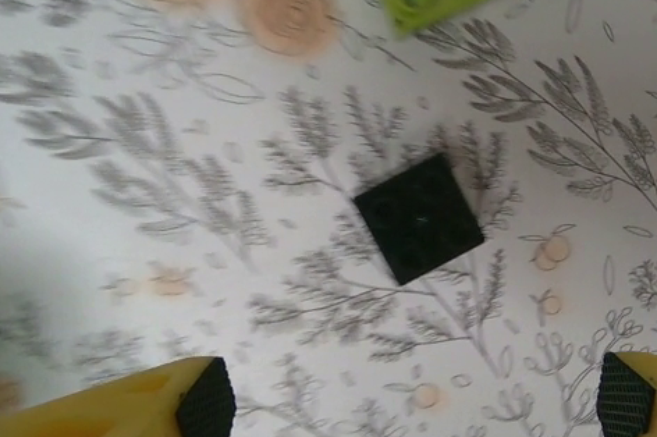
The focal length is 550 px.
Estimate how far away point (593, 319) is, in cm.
19.4
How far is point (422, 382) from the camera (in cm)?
19.1
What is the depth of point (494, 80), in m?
0.182
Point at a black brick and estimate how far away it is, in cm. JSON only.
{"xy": [418, 217], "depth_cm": 16.5}
